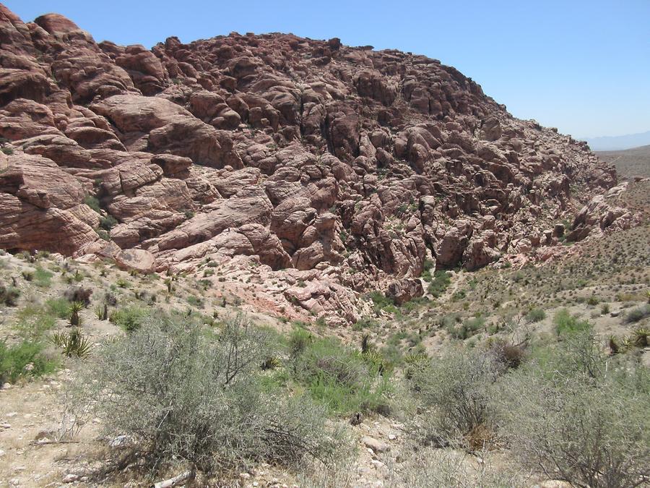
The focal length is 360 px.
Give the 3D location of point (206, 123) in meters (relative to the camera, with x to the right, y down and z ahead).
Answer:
(-9.97, -10.06, 30.52)

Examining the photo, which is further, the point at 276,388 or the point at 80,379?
the point at 276,388

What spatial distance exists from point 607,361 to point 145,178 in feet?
81.9

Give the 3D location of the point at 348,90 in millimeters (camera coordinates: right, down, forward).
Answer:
(2916, -19111, 45188)

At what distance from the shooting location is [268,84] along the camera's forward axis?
128 ft

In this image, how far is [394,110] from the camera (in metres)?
43.9

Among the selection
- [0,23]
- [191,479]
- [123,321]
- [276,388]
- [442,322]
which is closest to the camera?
[191,479]

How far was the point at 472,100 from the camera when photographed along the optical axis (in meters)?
54.5

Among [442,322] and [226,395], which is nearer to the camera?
[226,395]

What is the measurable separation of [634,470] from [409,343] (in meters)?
15.2

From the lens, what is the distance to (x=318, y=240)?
1040 inches

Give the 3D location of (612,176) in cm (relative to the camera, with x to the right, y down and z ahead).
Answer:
(4277, -1001, 5419)

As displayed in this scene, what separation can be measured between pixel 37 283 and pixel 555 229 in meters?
40.6

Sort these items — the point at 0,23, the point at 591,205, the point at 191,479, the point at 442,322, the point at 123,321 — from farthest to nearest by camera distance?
the point at 591,205 → the point at 0,23 → the point at 442,322 → the point at 123,321 → the point at 191,479

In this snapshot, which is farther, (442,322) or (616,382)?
(442,322)

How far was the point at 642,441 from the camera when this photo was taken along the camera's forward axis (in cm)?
395

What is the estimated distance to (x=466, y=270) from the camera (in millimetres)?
31656

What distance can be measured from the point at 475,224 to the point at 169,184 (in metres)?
27.1

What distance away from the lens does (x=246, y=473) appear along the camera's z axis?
4812 millimetres

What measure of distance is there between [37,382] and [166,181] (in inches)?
777

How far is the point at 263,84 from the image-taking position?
39219 millimetres

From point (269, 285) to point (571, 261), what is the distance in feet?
73.0

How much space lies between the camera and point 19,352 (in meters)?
7.06
